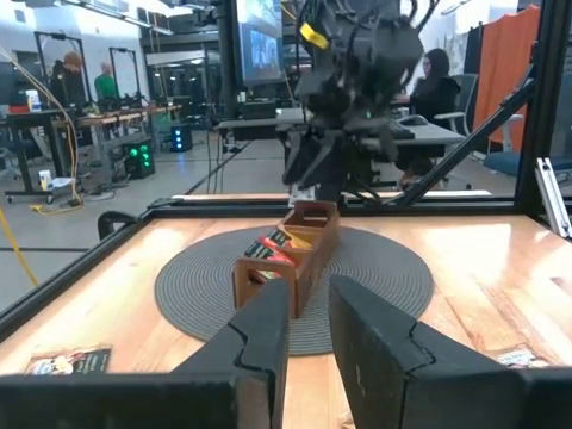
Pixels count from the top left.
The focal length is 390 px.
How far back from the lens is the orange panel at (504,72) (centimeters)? ~355 cm.
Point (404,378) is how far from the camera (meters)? ~0.06 m.
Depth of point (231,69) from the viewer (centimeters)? ~121 cm.
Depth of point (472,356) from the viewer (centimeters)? ~6 cm.
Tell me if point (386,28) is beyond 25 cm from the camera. Yep.
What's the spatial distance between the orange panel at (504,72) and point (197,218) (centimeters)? ~373 cm.
